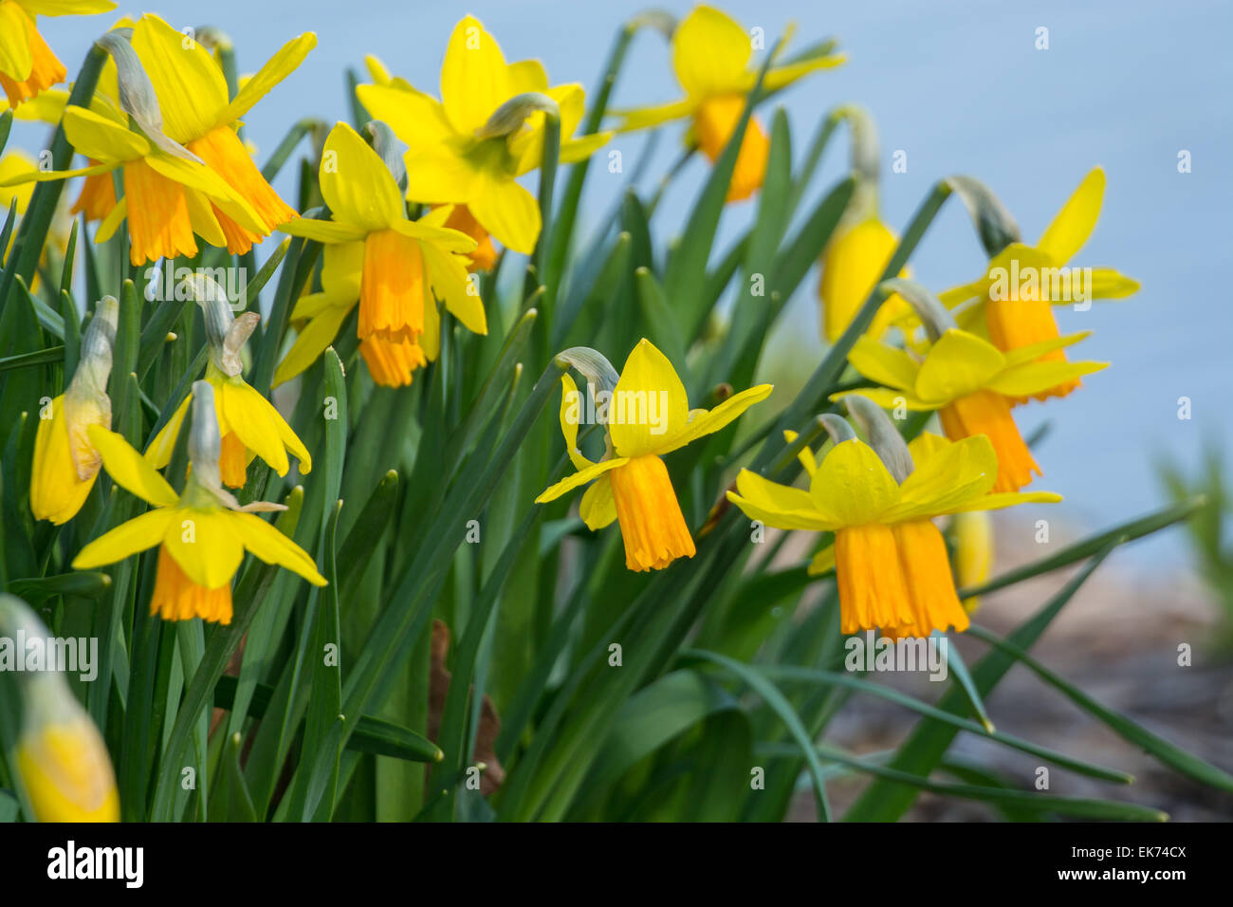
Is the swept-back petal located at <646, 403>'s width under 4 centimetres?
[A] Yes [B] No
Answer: [A]
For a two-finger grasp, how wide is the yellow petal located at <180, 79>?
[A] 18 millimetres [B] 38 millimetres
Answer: [A]
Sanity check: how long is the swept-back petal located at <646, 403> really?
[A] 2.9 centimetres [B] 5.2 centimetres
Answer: [A]
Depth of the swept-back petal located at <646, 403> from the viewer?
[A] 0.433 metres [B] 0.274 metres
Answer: [A]
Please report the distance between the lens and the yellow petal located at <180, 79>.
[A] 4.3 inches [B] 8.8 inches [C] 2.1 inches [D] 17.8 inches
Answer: [D]
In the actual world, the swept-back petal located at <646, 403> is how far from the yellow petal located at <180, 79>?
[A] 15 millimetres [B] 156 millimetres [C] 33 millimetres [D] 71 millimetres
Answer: [B]
